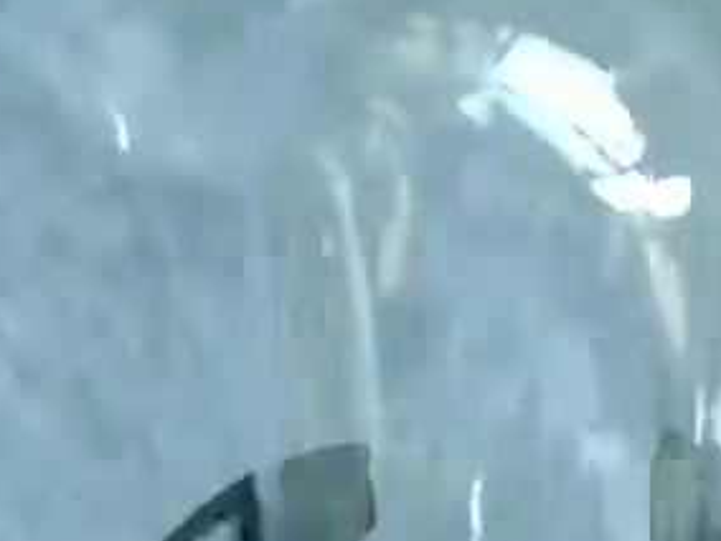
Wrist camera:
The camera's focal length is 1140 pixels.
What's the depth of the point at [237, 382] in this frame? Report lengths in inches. Roughly 9 inches.
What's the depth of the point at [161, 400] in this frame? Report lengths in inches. Roughly 9 inches.
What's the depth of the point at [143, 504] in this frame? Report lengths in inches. Roughly 9 inches.
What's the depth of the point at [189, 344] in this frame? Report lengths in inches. Roughly 9 inches.
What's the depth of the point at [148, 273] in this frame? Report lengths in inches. Roughly 9 inches.
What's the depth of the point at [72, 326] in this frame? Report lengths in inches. Roughly 9 inches.
